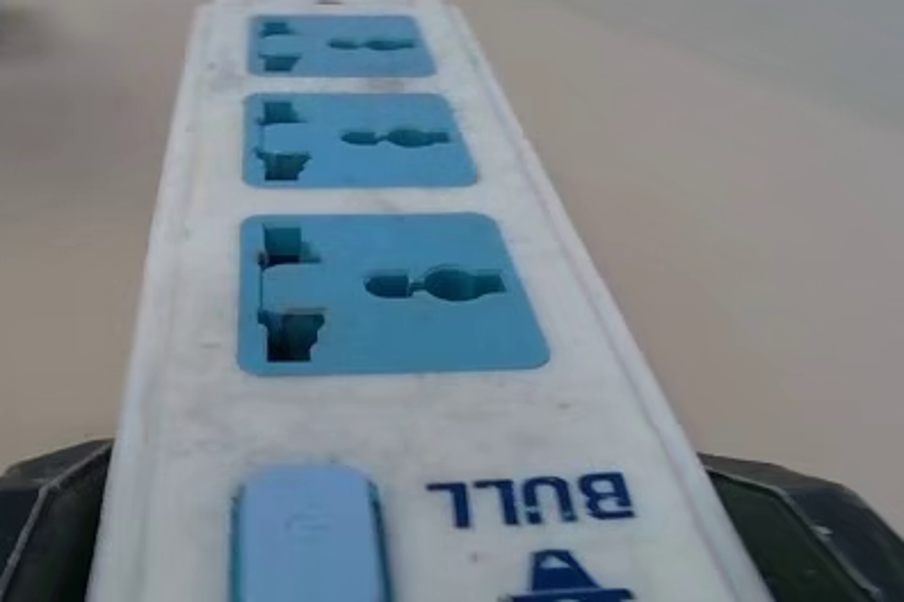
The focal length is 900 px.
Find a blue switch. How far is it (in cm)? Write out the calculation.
Position in the image: (309, 568)
Edge pixels: (231, 569), (384, 559)
Size in the image = √((384 − 231)² + (569 − 559)²) = 153 px
True size ≈ 1.1 cm
Distance from the camera = focal length × true size / size in the image = 900 × 1.1 / 153 = 6.5 cm
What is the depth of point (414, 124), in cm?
13.2
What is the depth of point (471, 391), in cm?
8.3
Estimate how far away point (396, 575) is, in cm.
6.8
